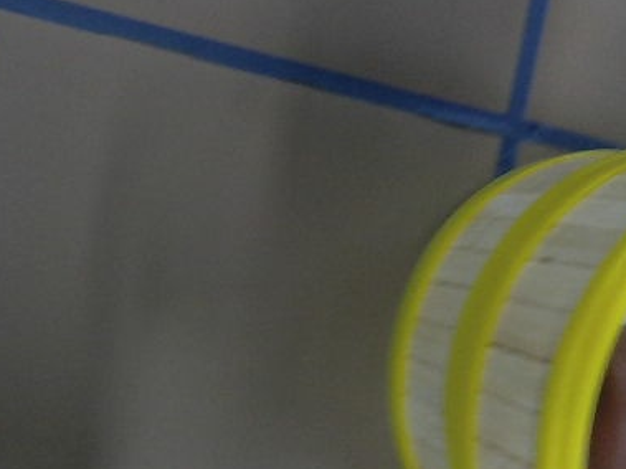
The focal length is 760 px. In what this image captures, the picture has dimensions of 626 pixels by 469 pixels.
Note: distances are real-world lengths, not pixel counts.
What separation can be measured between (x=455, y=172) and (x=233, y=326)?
128 mm

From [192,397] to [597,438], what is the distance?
0.534 feet

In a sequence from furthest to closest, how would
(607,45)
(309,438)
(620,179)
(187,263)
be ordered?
(607,45)
(309,438)
(187,263)
(620,179)

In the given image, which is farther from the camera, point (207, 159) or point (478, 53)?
point (478, 53)

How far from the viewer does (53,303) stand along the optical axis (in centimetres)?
30.6

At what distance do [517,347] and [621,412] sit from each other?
41 mm

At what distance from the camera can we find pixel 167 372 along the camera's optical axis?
324 millimetres

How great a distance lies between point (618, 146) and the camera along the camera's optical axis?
398mm

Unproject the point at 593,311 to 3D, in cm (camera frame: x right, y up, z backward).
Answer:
(9.0, -2.5, -25.3)

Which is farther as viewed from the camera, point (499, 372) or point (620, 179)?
point (620, 179)

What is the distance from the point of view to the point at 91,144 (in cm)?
30.9

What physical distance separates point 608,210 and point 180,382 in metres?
0.183

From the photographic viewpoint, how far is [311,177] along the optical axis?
34.3cm

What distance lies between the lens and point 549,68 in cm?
38.2

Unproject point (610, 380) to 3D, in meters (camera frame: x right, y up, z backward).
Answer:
(0.094, -0.047, -0.250)

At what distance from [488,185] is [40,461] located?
23.7 cm

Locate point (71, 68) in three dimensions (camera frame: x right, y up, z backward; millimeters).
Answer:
(-98, 67, -305)

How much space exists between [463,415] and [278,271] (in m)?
0.100

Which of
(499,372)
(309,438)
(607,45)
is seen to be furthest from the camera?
(607,45)

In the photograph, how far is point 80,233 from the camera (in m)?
0.309

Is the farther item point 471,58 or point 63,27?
point 471,58

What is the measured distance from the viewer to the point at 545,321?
269 millimetres

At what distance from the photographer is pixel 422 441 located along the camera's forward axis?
0.337 m
